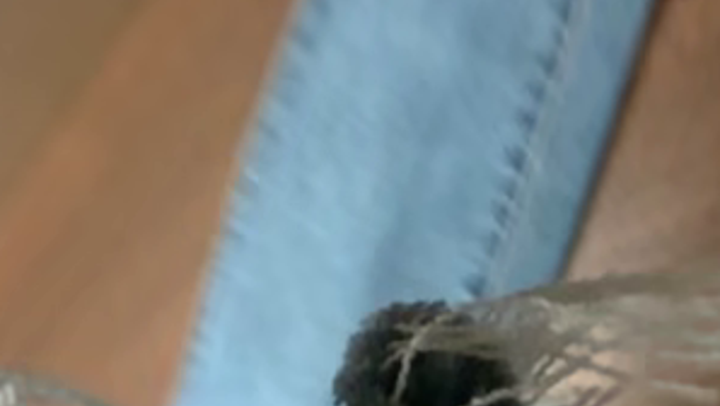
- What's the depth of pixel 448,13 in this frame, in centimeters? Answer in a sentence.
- The z-distance from the camera to pixel 448,13 is 26.6 cm.
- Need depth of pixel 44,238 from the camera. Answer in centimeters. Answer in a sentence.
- From the viewpoint of this photo, pixel 44,238 is 49.3 cm away.
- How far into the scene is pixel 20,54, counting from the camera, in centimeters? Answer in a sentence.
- The camera is separated from pixel 20,54 by 39.0 cm.
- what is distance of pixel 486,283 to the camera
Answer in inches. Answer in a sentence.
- Pixel 486,283 sits 10.4 in from the camera.
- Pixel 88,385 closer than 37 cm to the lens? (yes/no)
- no
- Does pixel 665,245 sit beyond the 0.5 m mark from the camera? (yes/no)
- no
